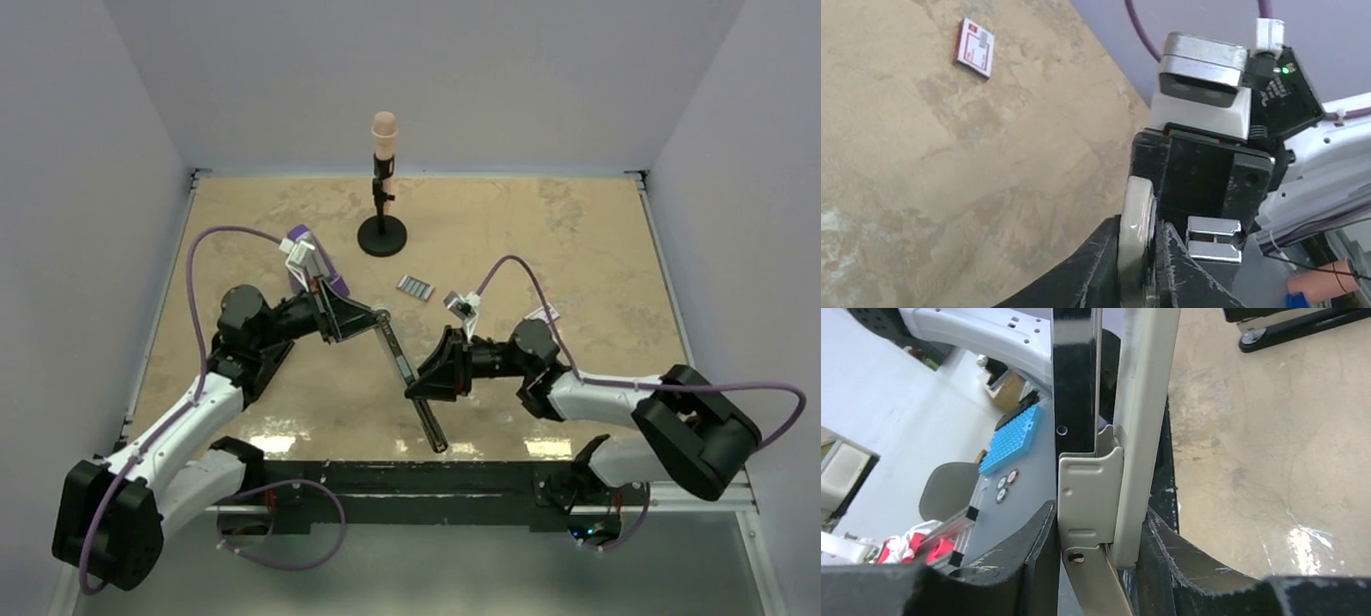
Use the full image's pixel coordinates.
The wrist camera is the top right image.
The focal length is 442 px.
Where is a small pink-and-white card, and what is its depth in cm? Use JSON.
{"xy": [975, 48], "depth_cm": 48.3}
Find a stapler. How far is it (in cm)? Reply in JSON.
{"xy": [1136, 260], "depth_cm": 12.4}
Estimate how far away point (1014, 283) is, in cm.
40.1
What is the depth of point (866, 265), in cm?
30.8
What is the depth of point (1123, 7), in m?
0.76
